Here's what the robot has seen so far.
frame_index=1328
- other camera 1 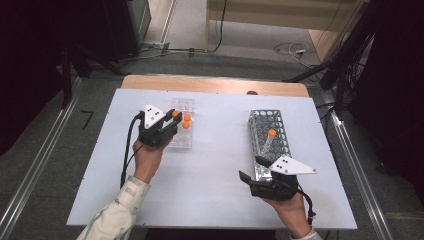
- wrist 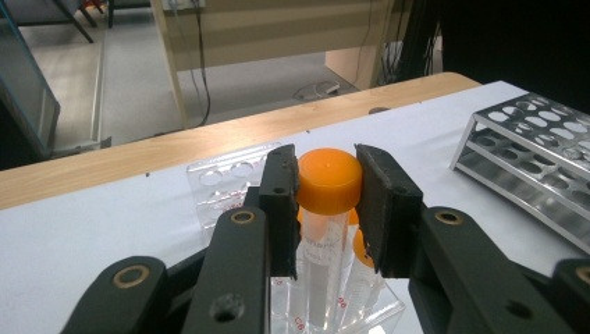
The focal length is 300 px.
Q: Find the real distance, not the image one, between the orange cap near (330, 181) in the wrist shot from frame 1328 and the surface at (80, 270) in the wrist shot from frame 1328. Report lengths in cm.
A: ~24.5 cm
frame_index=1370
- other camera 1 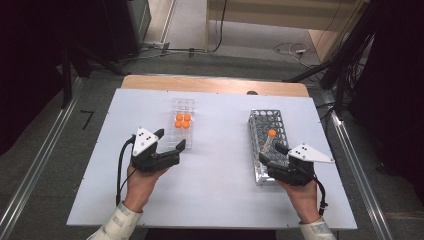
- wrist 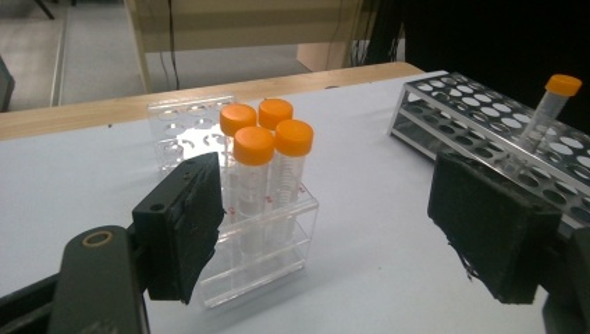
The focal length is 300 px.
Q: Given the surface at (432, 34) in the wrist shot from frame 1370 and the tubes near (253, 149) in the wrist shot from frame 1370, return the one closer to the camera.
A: The tubes near (253, 149) in the wrist shot from frame 1370
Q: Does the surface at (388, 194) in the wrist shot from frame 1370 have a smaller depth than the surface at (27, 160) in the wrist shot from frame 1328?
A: Yep
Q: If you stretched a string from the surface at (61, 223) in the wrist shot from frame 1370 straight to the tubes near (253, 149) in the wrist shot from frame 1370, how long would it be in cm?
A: ~20.0 cm
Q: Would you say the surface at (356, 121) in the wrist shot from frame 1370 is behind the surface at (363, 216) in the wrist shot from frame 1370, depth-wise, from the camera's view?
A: Yep
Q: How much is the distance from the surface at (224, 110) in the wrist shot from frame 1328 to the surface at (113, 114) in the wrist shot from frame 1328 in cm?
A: ~65.7 cm
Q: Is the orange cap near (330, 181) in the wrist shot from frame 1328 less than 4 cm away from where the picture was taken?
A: Nope
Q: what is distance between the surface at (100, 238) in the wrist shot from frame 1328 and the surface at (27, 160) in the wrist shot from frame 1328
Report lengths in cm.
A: ~123.9 cm
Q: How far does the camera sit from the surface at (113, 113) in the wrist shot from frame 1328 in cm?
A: ~178.3 cm
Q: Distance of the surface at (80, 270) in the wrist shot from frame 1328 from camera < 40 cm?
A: Yep
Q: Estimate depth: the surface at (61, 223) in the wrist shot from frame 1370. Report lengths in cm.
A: ~24.2 cm
